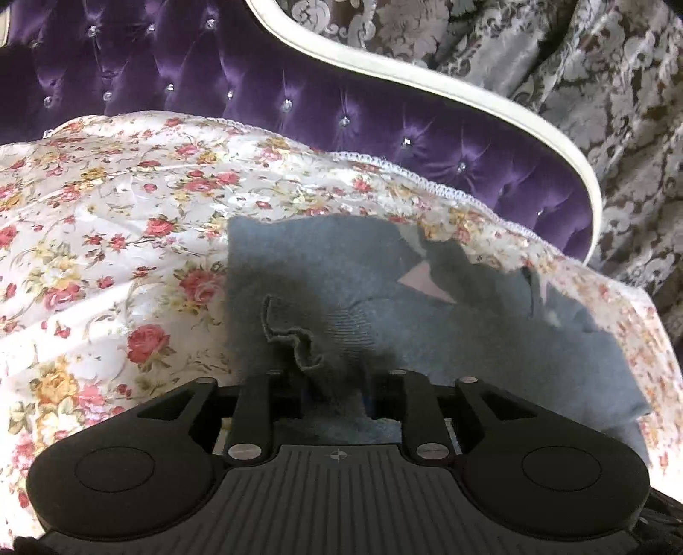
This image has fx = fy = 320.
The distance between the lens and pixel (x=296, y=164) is 12.9 in.
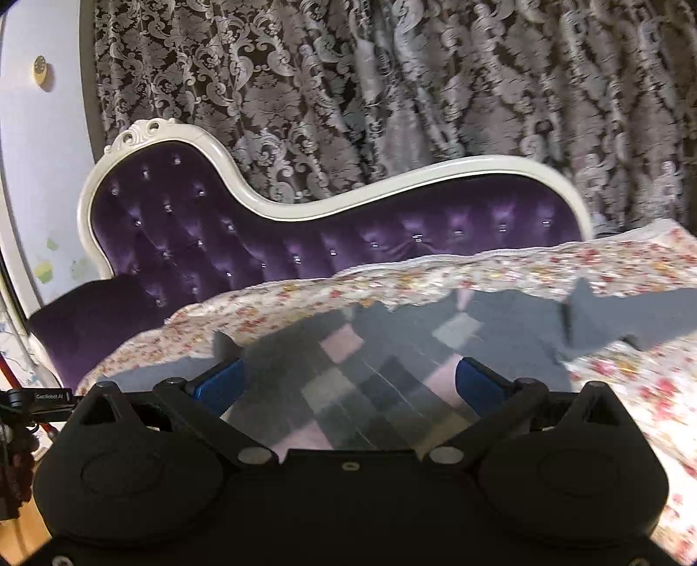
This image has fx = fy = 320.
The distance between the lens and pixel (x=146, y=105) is 28.5 in.
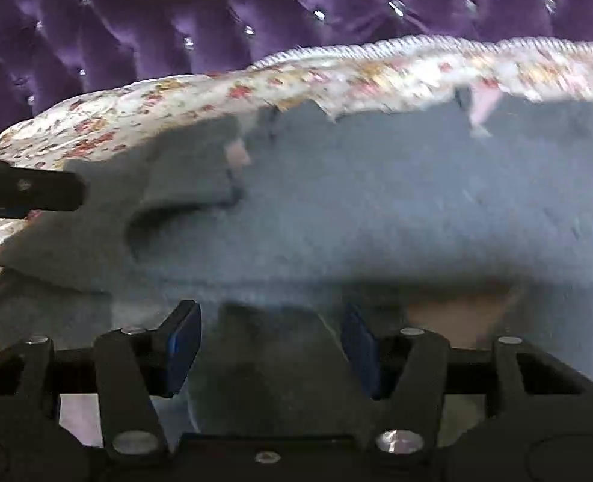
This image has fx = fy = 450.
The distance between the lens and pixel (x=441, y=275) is 6.9 in.
